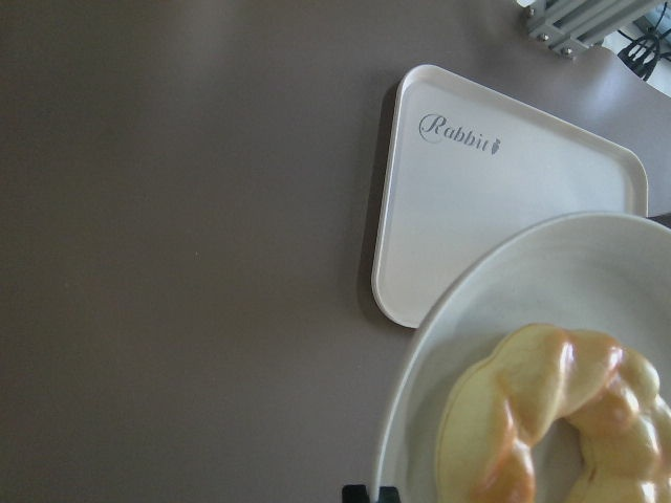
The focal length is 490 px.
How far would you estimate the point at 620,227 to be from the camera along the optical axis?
202 millimetres

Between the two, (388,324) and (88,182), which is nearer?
(88,182)

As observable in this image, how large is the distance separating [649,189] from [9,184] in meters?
0.595

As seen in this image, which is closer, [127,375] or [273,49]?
[127,375]

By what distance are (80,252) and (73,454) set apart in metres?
0.122

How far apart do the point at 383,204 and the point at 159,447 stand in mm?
236

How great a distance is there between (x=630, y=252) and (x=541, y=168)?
28.3cm

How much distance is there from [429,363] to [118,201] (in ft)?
0.758

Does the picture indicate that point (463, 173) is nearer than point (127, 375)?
No

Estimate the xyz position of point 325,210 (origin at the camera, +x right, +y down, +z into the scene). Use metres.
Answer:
(-0.008, -0.034, 0.376)

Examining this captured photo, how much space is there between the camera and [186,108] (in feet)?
1.125

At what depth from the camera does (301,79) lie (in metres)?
0.382

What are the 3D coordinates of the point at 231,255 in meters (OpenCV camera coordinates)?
(-0.074, 0.001, 0.343)

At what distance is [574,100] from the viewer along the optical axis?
0.503 metres

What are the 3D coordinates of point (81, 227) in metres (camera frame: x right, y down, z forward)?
(-0.160, -0.017, 0.307)

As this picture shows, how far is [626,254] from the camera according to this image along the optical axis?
0.692ft

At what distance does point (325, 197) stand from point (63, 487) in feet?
0.835

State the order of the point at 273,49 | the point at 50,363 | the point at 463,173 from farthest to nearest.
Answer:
the point at 463,173 > the point at 273,49 > the point at 50,363

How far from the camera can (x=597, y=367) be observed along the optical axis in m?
0.184

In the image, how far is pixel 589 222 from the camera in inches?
7.86

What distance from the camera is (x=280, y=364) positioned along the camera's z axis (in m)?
0.347

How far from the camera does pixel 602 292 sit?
223mm

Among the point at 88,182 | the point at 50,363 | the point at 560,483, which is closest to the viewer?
the point at 560,483
